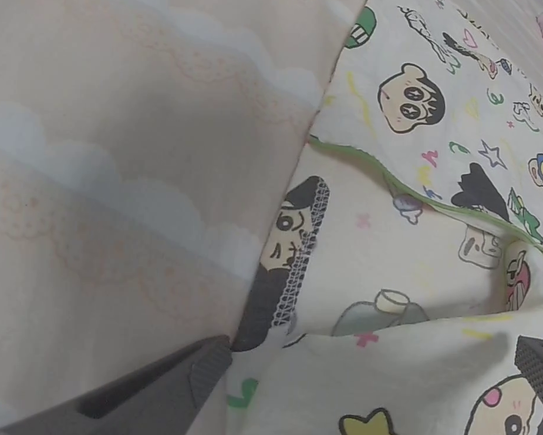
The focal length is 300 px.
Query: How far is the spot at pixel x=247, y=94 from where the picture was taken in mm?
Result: 119 mm
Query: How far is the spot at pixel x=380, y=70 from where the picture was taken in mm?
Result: 141 mm
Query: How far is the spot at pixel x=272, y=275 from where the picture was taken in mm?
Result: 103 mm
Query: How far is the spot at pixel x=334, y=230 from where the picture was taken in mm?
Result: 114 mm
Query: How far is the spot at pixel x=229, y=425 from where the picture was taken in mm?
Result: 88 mm
